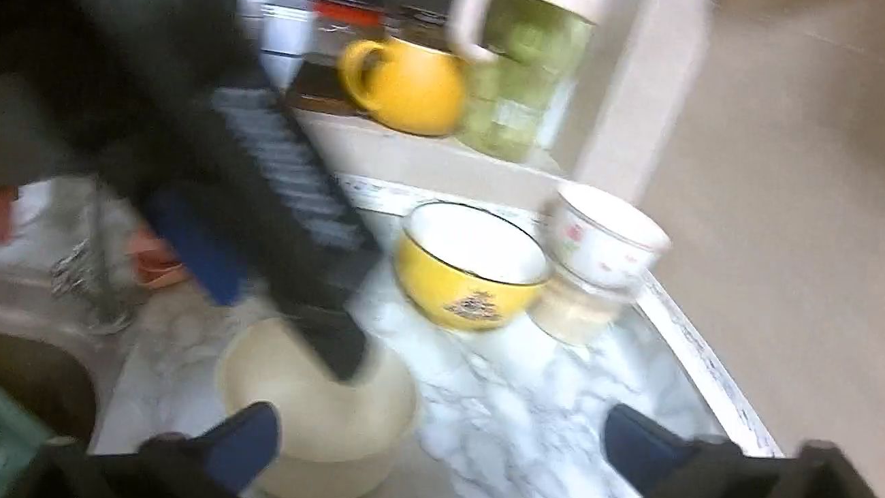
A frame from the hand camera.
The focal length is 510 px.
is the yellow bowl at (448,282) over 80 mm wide Yes
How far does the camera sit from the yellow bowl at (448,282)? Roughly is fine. 37 cm
